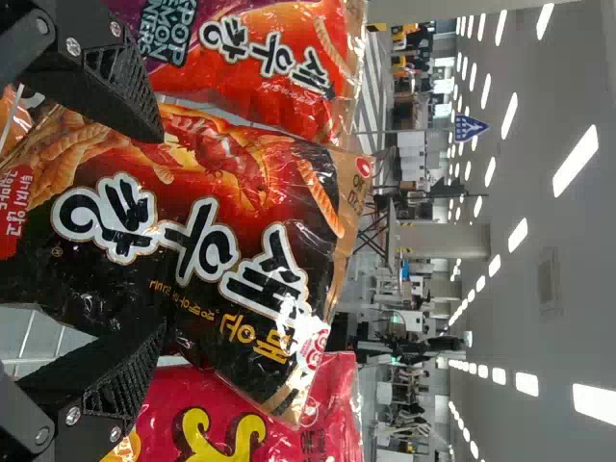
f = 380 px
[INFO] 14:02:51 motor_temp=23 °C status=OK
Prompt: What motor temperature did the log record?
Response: 23 °C

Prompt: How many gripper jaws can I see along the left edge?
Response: There are two gripper jaws.

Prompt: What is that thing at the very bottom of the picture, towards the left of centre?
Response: It's a shiny pinkish-red package with yellow lettering on it.

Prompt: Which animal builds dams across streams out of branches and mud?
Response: The beaver

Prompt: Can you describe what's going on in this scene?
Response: A gripper with two dark jaws is positioned around a black and orange snack bag, with other colourful packages on either side of it. The view is turned sideways, and behind the bags is a large indoor workspace with equipment, tables and rows of bright ceiling lights.

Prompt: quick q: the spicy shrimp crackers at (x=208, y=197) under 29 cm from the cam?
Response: yep

